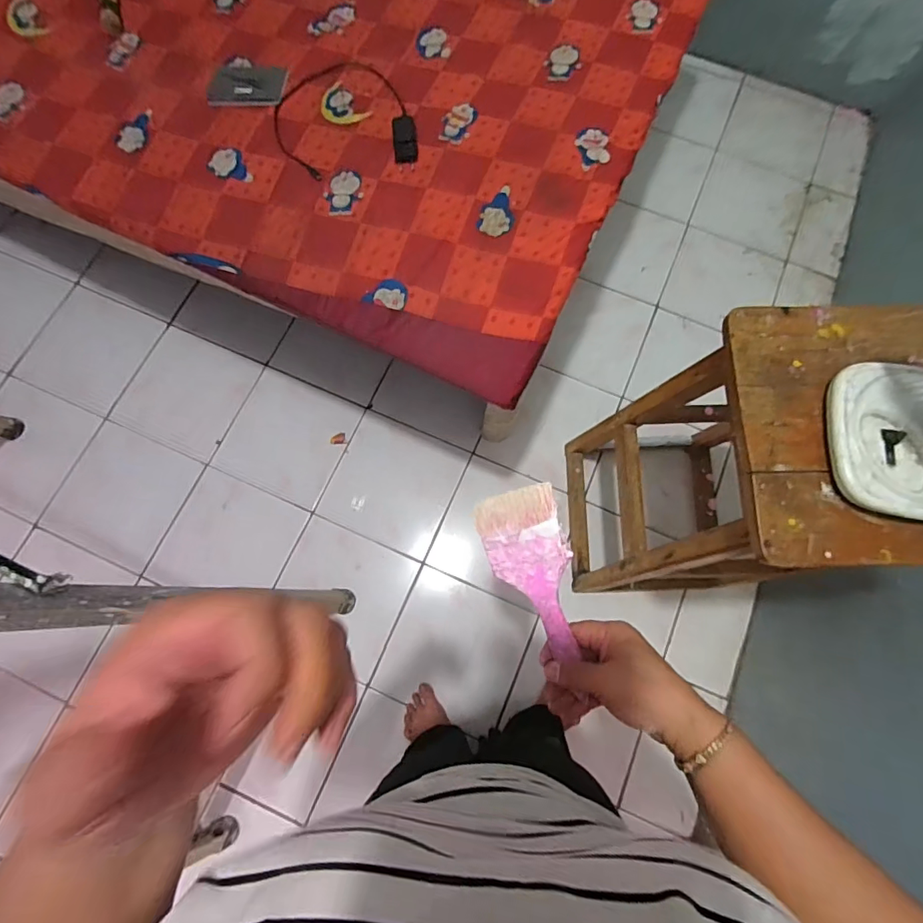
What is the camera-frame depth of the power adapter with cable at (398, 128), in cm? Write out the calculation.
Edge pixels: (272, 124), (416, 124)
Physical span across the view ≈ 21.9 cm
Apparent span = 416 - 272 = 144 px
Focal length ≈ 490 px
Distance from the camera = focal length · physical span / apparent span = 490 · 21.9 / 144 = 74.5 cm
